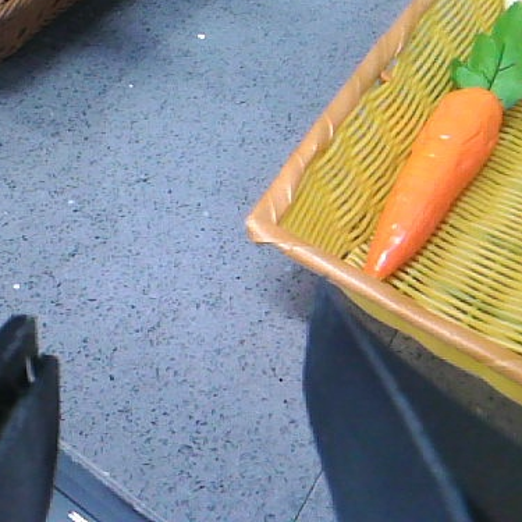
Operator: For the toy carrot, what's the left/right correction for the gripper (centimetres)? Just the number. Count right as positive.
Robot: 15.3
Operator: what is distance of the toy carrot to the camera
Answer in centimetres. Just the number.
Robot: 37.2
